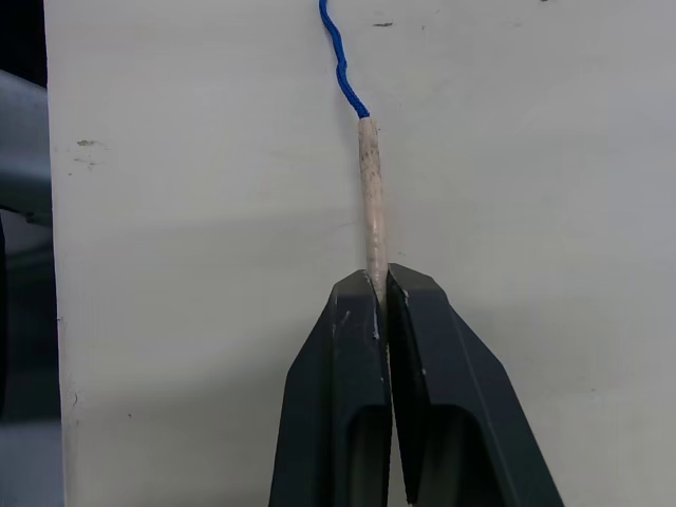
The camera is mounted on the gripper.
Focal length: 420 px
Between the spot at pixel (271, 317) and the spot at pixel (496, 43), the more distant from the lens is the spot at pixel (496, 43).
Between the spot at pixel (241, 339) and the spot at pixel (496, 43), the distance is 0.128 metres.
The spot at pixel (289, 263) sits 0.110 metres from the camera.
The z-distance from the camera to the spot at pixel (126, 138) is 0.117 metres.
In camera coordinates, the spot at pixel (208, 413) has a depth of 0.097 metres.
The Euclidean distance from the spot at pixel (126, 138) to the spot at pixel (208, 413) measures 0.079 metres.
The camera's distance to the spot at pixel (241, 339) comes out to 0.103 metres.
The camera's distance to the spot at pixel (627, 435) comes out to 0.104 metres.
